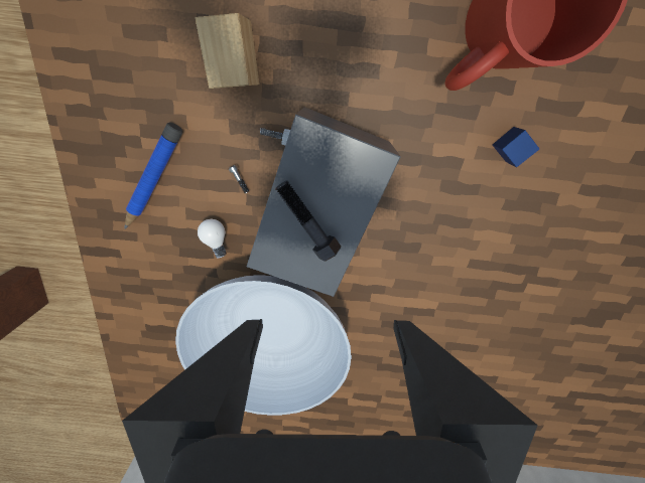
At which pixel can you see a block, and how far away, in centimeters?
[228, 50], 25.4 centimeters

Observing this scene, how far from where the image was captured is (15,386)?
166.2cm

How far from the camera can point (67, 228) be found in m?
1.268

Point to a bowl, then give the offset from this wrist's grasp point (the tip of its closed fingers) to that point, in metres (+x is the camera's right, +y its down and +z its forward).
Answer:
[286, 346], offset (-0.047, 0.090, 0.257)

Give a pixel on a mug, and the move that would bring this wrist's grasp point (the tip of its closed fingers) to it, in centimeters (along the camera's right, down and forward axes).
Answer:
(533,31), offset (16.3, -20.4, 10.4)

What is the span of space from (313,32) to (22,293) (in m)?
1.555

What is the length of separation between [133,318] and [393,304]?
31.6 cm

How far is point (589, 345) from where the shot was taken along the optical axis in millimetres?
403

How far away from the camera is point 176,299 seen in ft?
1.323

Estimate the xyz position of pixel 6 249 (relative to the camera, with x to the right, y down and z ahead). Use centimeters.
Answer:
(-122.2, 2.9, 132.0)

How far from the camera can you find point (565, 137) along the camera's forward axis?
30.4 centimetres

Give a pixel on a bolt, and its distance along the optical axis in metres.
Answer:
(309,223), 0.263 metres

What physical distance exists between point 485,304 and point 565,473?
50.5 cm

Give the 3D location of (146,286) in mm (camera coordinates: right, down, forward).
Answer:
(-205, 52, 397)

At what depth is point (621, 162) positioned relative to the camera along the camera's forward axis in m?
0.311

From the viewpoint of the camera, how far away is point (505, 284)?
372 mm

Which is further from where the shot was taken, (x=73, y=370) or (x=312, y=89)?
(x=73, y=370)

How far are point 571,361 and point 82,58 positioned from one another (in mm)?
607

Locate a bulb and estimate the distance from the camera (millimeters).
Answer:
(213, 235), 336 millimeters

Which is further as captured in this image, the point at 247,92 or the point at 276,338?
the point at 276,338

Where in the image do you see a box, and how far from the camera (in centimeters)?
(330,194), 26.8 centimeters

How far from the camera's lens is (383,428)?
1.586 ft

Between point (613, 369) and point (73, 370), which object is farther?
point (73, 370)
